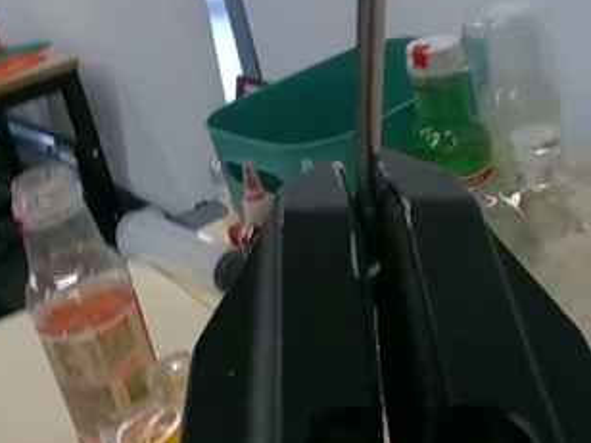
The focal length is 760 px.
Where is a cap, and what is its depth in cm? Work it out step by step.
Position in the image: (434, 54)
Opposite edges: (408, 60), (463, 51)
Apparent size = sqrt((463 - 408)^2 + (60 - 51)^2) = 56 px
Real size ≈ 3.8 cm
Distance from the camera = focal length * real size / apparent size = 760 * 3.8 / 56 = 51.6 cm
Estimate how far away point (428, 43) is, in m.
0.531
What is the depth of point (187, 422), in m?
0.062
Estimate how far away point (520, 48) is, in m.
0.565
